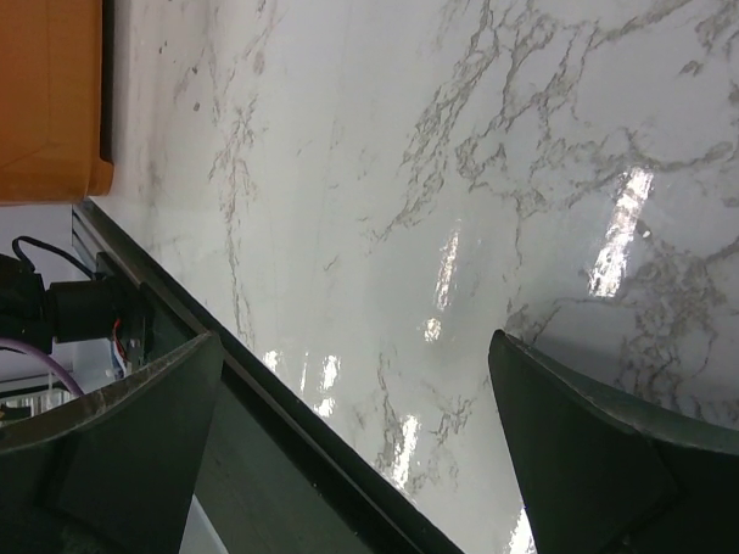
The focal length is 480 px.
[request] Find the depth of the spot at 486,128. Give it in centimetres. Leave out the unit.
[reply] 15.6
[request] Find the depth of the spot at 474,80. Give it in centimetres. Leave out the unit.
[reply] 15.9
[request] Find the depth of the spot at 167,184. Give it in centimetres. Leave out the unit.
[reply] 39.2
